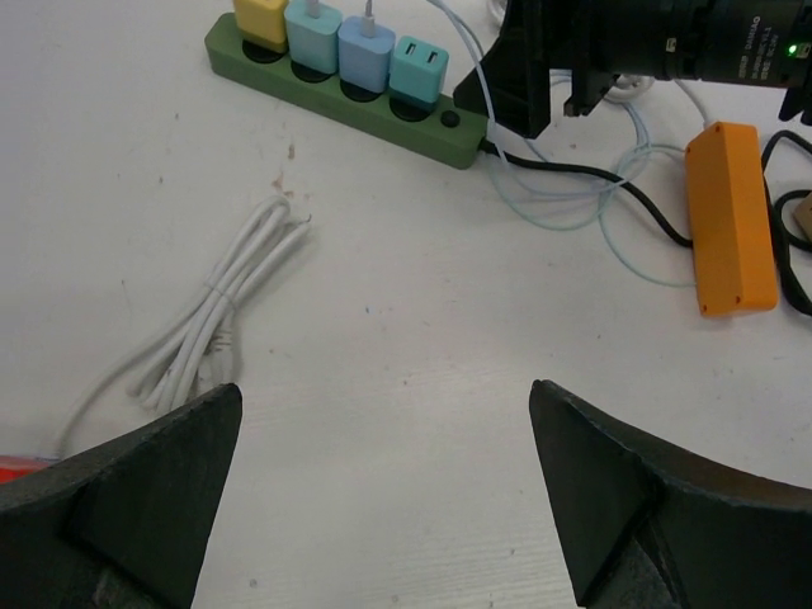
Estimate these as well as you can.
Question: After rotating the picture half a turn, is the orange socket strip at <733, 263> on the right or left of the long dark-green power strip at <438, 138>?
Answer: left

Question: Suppose the image were accidentally flipped horizontally. Would the orange socket strip at <733, 263> then show up to the right or left of the long dark-green power strip at <438, 138>?
Answer: left

